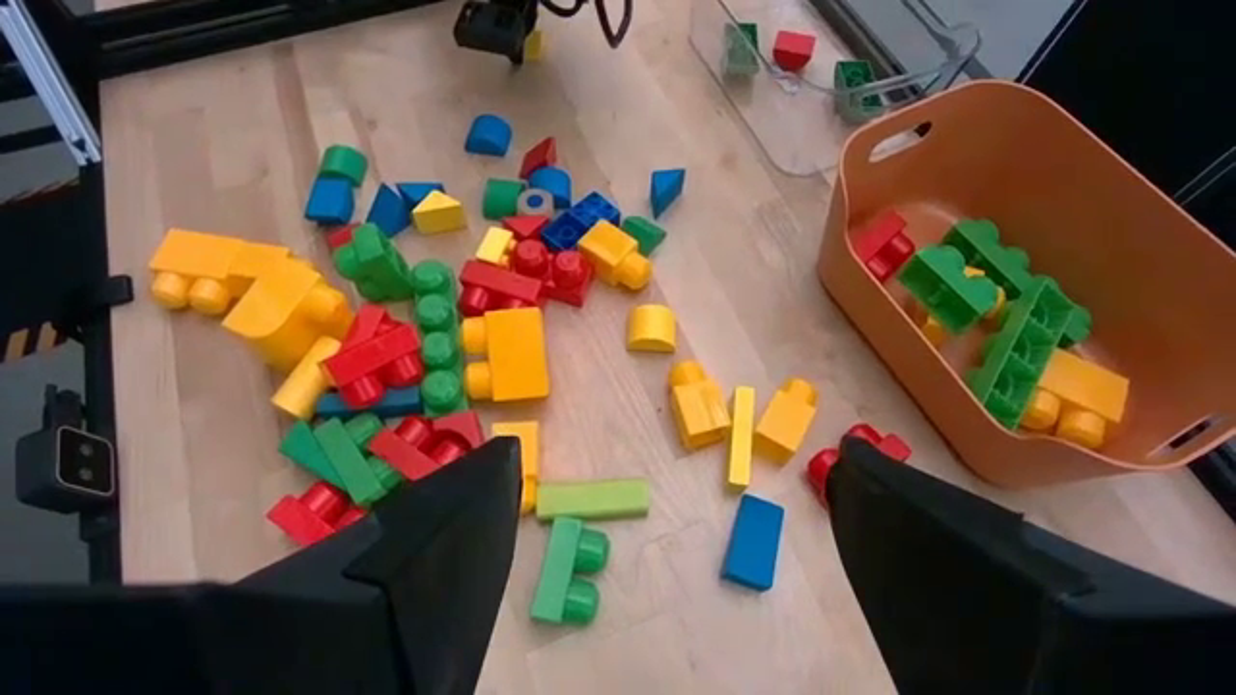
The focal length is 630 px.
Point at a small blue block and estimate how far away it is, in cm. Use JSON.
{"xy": [491, 128], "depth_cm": 56.8}
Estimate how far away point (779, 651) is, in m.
0.397
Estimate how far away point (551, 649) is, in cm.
39.6
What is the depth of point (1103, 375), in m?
0.448
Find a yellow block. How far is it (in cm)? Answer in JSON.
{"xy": [505, 334], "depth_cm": 45.1}
